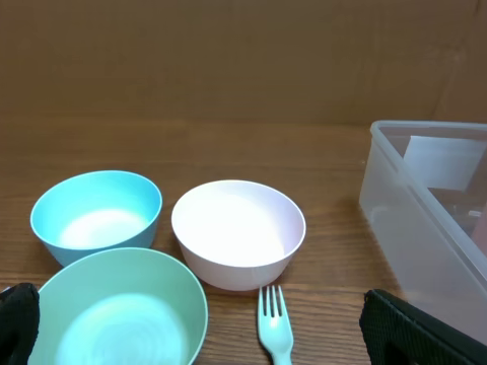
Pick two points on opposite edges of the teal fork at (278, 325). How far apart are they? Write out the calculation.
Actual span ≈ 2.4 cm
Opposite edges: (258, 325), (290, 325)
Span in the image = 290 − 258 = 32 px
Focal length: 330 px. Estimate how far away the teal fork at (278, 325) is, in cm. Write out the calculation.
Distance from the camera = focal length × actual span / span in the image = 330 × 2.4 / 32 = 24.8 cm
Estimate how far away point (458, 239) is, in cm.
20.3
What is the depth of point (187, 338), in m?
0.237
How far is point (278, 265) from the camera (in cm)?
26.0
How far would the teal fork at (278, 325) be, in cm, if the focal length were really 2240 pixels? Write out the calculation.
Distance from the camera = focal length × actual span / span in the image = 2240 × 2.4 / 32 = 168.0 cm
